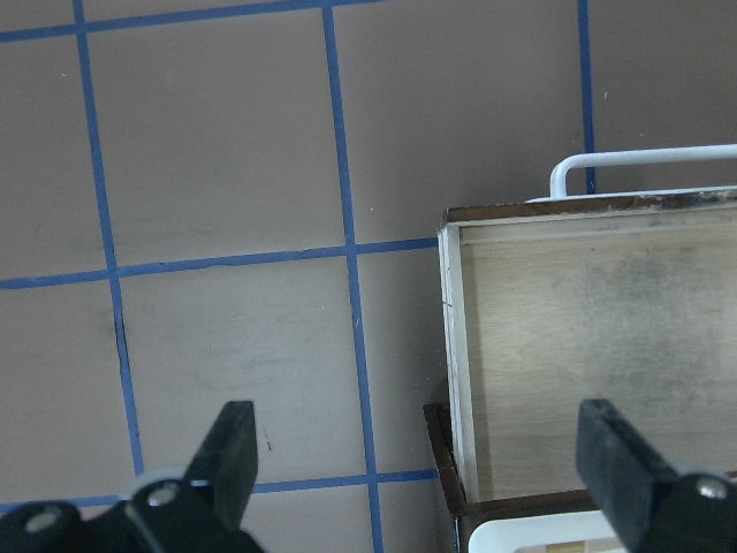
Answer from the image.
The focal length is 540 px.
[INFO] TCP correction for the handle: Right by 20.6 cm and up by 7.8 cm.
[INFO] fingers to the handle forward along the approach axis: 24.3 cm.
